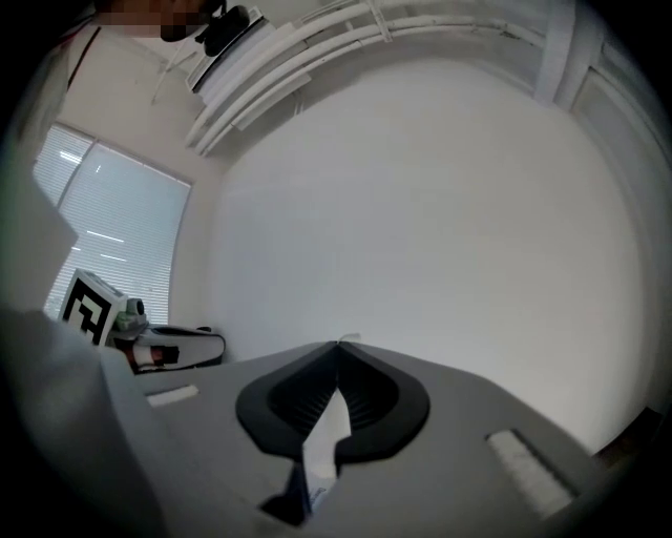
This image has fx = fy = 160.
Depth comparison of the spot at (242, 273) and the spot at (431, 228): the farther is the spot at (242, 273).
Depth comparison of the spot at (321, 142) and the spot at (196, 208): the farther is the spot at (196, 208).
Depth comparison of the spot at (473, 354) and the spot at (344, 172): the farther is the spot at (344, 172).
Along the camera's viewing axis, the spot at (258, 202) is 89.5 cm out.
The 3D distance between the spot at (258, 202) and the spot at (344, 172) comes to 58.6 cm.
